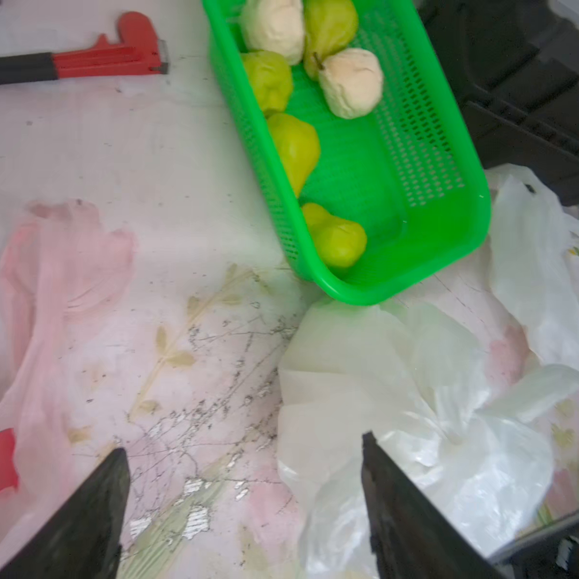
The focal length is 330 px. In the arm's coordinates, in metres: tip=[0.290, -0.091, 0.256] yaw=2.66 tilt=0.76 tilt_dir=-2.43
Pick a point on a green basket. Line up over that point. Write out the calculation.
Green basket: pixel (399, 175)
Going straight down, the gripper lands at: (163, 393)
Error right in the picture ≈ 0.298 m
Error up in the picture ≈ 0.261 m
Picture right, in the arm's axes = (cos(yaw), sin(yaw)) = (cos(2.66), sin(2.66)) = (-0.886, 0.463)
Picture up, in the arm's axes = (-sin(yaw), cos(yaw)) = (-0.463, -0.886)
Move = error right × picture right + error up × picture up = 0.298 × (-0.886, 0.463) + 0.261 × (-0.463, -0.886) = (-0.385, -0.093) m
New position = tip + move = (0.290, -0.091) + (-0.385, -0.093) = (-0.095, -0.184) m
Distance to move = √((-0.385)² + (-0.093)²) = 0.396 m
Already lined up (within 0.02 m)? 0.396 ≥ 0.02, so no
